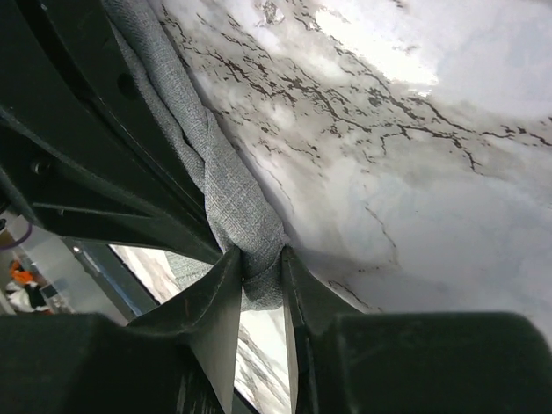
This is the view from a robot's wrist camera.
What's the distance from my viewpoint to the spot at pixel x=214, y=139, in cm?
13.7 cm
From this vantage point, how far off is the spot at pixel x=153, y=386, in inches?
2.1 in
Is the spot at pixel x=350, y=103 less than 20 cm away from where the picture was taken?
Yes
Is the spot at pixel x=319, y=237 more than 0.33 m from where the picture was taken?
No
